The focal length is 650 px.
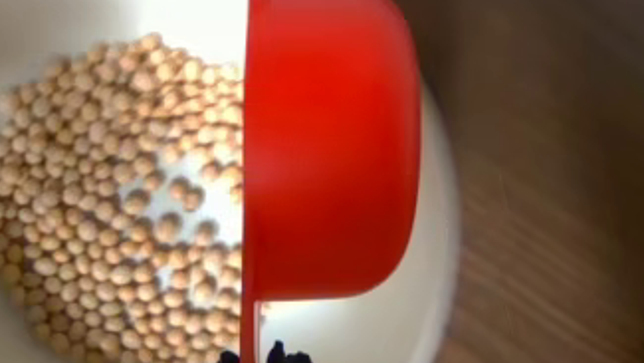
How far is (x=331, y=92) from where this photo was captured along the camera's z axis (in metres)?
0.100

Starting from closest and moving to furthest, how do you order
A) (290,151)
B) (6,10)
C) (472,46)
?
(290,151) → (6,10) → (472,46)

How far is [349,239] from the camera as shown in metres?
0.101

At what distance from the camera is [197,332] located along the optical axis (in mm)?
225

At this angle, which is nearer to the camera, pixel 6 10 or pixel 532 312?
pixel 6 10

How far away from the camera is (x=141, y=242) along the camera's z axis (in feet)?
0.726

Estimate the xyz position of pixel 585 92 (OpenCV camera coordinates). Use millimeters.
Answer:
(115, -40, 302)

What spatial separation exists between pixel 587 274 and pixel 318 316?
0.144 metres

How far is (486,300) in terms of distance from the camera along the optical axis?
294 millimetres

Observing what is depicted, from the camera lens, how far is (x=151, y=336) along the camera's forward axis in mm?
222

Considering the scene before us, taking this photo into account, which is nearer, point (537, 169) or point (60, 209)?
point (60, 209)

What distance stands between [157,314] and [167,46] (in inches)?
3.69

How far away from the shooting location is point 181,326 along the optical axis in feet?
0.739

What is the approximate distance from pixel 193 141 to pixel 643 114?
0.678 feet

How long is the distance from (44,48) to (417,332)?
0.469 feet

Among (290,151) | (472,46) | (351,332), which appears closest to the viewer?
(290,151)

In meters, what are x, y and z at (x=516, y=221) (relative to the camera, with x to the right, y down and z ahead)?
(0.084, 0.017, 0.296)

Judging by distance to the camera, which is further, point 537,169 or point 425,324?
point 537,169

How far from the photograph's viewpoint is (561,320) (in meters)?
0.302

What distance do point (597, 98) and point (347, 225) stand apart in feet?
0.782

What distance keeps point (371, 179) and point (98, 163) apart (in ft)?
0.475

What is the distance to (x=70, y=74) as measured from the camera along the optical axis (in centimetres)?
20.9

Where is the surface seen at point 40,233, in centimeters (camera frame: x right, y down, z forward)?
(-9.8, 1.8, 21.3)
